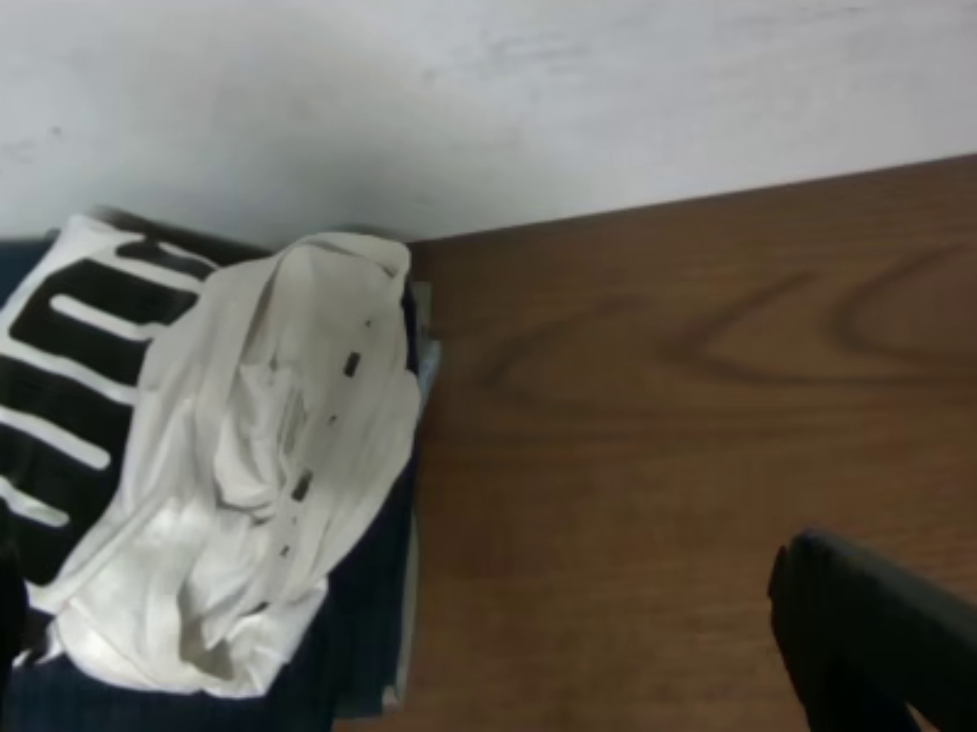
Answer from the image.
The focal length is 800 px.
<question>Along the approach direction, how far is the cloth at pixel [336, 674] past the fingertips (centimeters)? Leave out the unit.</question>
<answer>17.1</answer>
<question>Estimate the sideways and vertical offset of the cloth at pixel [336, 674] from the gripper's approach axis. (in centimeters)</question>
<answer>2.8 left and 23.6 down</answer>
